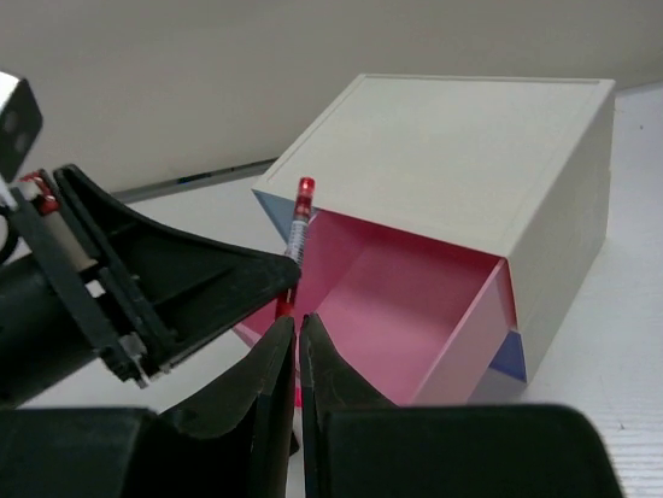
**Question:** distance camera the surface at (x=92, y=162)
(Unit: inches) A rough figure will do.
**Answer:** about 32 in

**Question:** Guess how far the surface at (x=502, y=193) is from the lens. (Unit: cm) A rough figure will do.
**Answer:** about 30 cm

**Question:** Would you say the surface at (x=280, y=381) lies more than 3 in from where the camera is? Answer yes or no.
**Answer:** yes

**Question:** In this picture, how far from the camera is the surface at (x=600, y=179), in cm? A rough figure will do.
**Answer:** about 37 cm

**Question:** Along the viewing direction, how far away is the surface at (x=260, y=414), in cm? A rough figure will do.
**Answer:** about 7 cm

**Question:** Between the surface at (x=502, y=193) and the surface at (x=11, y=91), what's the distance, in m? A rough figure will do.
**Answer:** about 0.27 m

